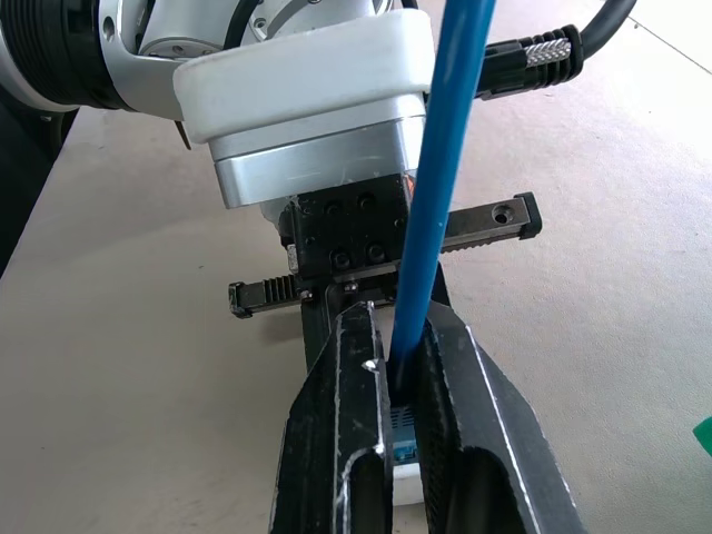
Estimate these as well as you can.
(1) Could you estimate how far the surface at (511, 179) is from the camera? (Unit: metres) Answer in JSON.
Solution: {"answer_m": 0.206}
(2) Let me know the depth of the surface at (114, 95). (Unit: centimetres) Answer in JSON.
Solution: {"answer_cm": 17.3}
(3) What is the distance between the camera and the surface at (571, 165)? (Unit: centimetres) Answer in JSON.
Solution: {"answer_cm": 20.5}
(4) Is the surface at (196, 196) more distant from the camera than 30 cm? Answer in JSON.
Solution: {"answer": false}
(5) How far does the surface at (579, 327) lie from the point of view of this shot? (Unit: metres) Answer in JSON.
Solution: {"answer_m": 0.159}
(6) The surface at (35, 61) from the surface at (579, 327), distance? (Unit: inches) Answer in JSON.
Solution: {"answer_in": 9.0}
